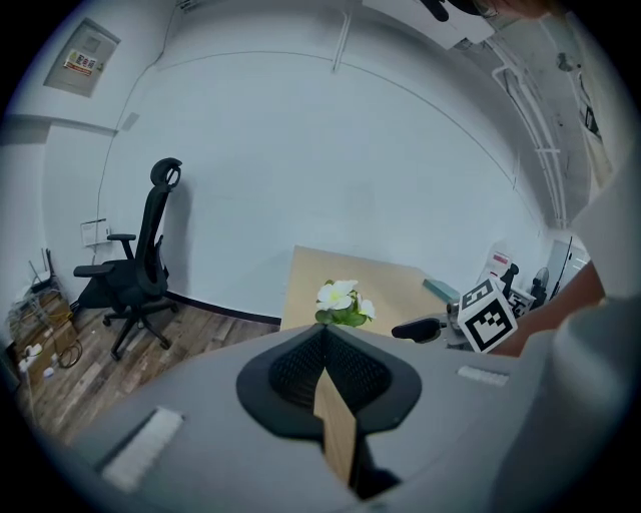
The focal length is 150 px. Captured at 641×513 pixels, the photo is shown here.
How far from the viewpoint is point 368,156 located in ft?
2.801

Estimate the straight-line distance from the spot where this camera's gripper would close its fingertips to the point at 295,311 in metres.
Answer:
0.276

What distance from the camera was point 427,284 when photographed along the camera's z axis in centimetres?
73.6

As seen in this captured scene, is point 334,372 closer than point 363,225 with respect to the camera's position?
Yes

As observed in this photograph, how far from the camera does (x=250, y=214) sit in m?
0.898

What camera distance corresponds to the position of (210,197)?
82.7 centimetres

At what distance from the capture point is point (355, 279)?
643 mm

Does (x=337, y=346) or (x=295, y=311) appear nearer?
(x=337, y=346)

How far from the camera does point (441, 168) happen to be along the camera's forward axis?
0.913 metres

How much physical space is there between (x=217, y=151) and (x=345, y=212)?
91.8 cm

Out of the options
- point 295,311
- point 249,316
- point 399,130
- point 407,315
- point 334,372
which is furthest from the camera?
point 249,316

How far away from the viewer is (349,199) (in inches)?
36.75

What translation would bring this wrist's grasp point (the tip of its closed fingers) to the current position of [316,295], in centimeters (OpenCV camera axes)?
(-2.1, 7.4, 34.8)

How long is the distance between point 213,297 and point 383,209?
1459 millimetres

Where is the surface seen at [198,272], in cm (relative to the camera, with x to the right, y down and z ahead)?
(-94.3, 14.0, 97.7)

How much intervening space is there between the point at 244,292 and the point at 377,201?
1163 mm

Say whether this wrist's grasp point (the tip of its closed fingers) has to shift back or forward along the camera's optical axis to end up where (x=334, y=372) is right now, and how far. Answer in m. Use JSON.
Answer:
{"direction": "back", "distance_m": 0.025}

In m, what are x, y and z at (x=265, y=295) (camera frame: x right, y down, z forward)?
(-0.423, 0.316, 1.100)

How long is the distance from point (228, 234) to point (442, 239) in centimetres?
167.8

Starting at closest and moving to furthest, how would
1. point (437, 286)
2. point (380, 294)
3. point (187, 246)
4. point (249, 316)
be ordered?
1. point (380, 294)
2. point (437, 286)
3. point (187, 246)
4. point (249, 316)

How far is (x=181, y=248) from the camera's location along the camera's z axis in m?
0.903

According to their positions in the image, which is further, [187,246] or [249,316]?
[249,316]

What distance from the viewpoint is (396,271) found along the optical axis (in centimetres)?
90.9

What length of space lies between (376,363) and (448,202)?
147.9cm

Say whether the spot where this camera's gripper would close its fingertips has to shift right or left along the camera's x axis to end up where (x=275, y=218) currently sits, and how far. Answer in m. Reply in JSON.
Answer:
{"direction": "left", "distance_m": 0.295}

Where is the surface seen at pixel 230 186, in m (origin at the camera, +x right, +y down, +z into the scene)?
(-0.568, -0.422, 0.825)

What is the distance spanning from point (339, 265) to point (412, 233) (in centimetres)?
69.5
